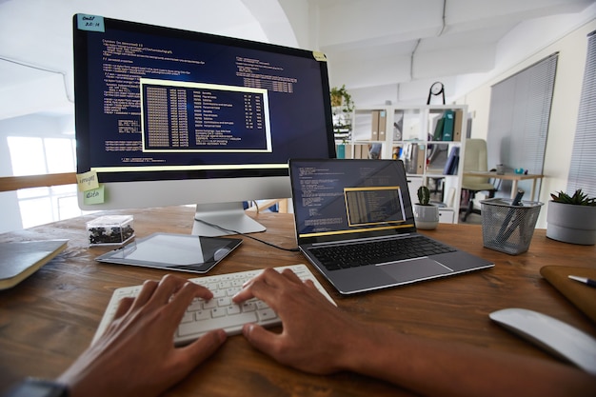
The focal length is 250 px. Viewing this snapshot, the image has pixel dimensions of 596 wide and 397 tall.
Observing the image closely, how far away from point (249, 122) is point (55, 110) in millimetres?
9508

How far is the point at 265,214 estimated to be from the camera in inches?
38.7

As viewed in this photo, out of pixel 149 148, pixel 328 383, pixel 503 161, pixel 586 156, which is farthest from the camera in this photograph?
pixel 503 161

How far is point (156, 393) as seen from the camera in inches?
8.6

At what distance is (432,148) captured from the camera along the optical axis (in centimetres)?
309

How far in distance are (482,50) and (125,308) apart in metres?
5.67

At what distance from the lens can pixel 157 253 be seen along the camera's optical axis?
54 centimetres

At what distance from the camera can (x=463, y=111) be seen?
2.82m

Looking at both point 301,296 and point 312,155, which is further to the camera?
point 312,155

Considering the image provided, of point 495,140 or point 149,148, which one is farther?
point 495,140

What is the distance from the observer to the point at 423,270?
1.52ft

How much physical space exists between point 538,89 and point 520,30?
106 centimetres

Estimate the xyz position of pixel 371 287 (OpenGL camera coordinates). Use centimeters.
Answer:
(12, -14, -40)

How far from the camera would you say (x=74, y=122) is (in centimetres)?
53

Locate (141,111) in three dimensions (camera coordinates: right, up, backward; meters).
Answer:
(-0.37, 0.20, -0.58)

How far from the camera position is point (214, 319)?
0.31 metres

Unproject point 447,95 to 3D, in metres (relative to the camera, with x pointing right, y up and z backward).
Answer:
(3.81, 2.61, -6.26)

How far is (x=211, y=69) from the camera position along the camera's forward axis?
2.11ft

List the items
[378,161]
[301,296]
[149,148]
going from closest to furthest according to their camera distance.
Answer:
[301,296]
[149,148]
[378,161]

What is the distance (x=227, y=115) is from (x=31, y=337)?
1.79 ft

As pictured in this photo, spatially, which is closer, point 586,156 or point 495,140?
point 586,156

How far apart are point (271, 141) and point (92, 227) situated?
0.51 meters

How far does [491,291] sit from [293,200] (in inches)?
16.0
